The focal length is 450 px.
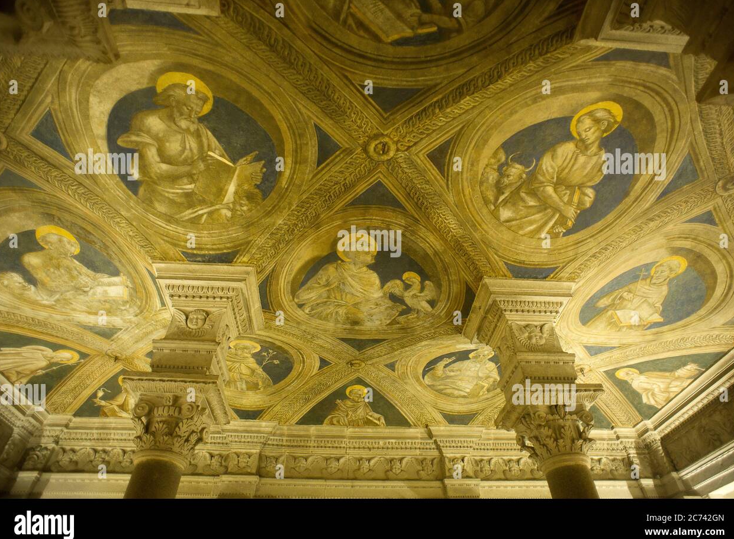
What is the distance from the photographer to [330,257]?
811cm

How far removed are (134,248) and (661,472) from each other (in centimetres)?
1323

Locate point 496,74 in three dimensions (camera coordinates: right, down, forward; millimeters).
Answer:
(1705, -2573, 5979)

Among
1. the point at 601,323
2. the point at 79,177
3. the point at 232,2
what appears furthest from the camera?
the point at 601,323

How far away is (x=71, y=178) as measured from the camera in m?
6.63

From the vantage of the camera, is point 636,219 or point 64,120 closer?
point 64,120

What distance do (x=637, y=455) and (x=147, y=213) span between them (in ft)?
42.7

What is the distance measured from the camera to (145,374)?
237 inches

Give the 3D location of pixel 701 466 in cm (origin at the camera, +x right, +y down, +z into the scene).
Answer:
(774, 457, 1049)

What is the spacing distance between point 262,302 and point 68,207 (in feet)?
11.3

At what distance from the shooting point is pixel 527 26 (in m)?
5.60

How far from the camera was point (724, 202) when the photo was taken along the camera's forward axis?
23.0 ft

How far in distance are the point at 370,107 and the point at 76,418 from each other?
34.5ft

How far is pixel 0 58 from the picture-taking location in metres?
5.23

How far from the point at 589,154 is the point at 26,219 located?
8.67 m

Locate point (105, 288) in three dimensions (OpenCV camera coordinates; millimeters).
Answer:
(-4773, 347, 8331)

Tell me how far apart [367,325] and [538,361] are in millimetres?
3720

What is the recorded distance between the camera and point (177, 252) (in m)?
7.42

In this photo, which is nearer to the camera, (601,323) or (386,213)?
(386,213)

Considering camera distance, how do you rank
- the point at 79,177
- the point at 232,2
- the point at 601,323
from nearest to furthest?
the point at 232,2
the point at 79,177
the point at 601,323

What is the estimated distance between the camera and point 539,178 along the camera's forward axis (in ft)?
22.7

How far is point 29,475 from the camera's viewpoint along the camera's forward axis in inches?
416

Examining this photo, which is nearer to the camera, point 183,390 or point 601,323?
point 183,390
